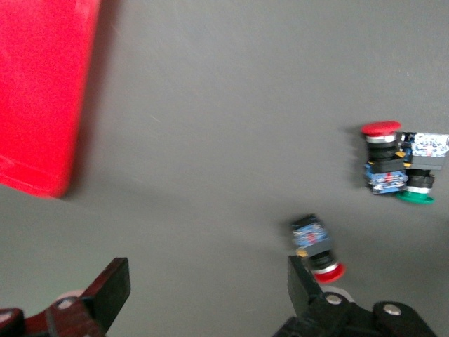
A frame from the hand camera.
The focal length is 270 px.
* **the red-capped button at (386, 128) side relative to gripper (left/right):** Right.
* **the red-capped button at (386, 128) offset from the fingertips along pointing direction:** 13 centimeters.
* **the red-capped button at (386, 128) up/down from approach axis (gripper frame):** Up 10 centimeters.
